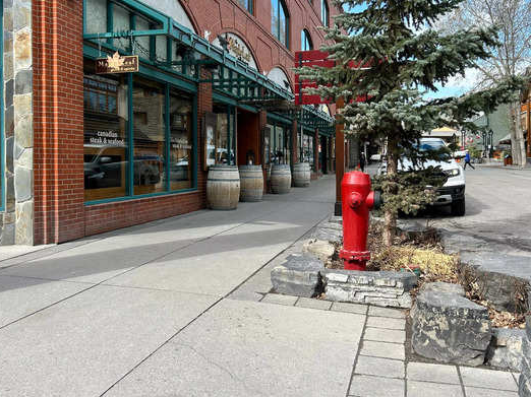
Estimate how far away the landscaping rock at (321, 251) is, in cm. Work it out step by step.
Endpoints: (305, 243), (333, 254)
Real span ≈ 36.3 cm
Span in pixels = √((333 - 305)² + (254 - 243)²) = 30 px
Focal length ≈ 440 px
Depth = focal length × real span / span in pixels = 440 × 36.3 / 30 = 532.4 cm
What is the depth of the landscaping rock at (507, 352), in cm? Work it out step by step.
Endpoints: (507, 327), (503, 370)
Real span ≈ 28.4 cm
Span in pixels = √((507 - 503)² + (370 - 327)²) = 43 px
Depth = focal length × real span / span in pixels = 440 × 28.4 / 43 = 290.6 cm
